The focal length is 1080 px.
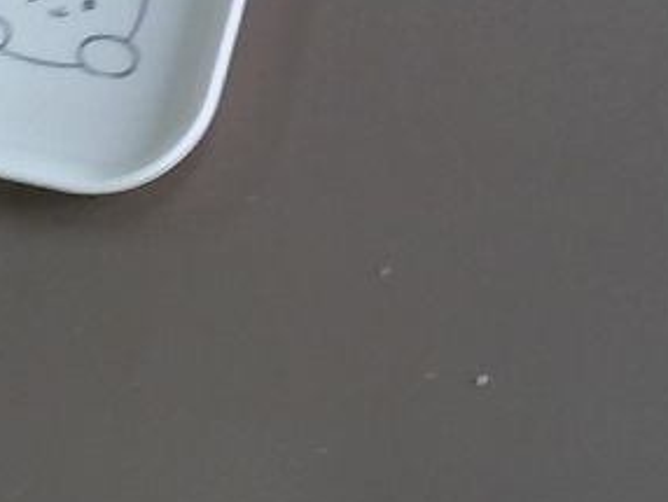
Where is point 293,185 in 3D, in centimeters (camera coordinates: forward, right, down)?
(29.1, -1.1, -1.8)

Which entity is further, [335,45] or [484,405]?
[335,45]

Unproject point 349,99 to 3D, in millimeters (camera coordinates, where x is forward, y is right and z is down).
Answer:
(293, 4, -41)

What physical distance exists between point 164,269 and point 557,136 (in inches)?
4.34

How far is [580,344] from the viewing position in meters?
0.275

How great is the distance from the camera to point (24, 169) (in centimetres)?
30.0

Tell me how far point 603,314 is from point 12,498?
16.3 cm

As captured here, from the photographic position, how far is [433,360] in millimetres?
279

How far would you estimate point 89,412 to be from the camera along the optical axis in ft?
0.948

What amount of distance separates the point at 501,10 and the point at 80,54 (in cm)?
11.8

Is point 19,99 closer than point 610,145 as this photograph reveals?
No

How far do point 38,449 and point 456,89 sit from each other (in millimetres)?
148

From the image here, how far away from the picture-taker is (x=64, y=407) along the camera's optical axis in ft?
0.952

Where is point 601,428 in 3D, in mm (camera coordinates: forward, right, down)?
(271, 66, 44)

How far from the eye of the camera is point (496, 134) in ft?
0.940

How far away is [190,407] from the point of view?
285 mm

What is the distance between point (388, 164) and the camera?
28.9 cm

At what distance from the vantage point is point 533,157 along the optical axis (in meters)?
0.284

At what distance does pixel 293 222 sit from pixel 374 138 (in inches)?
1.24

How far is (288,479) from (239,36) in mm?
122
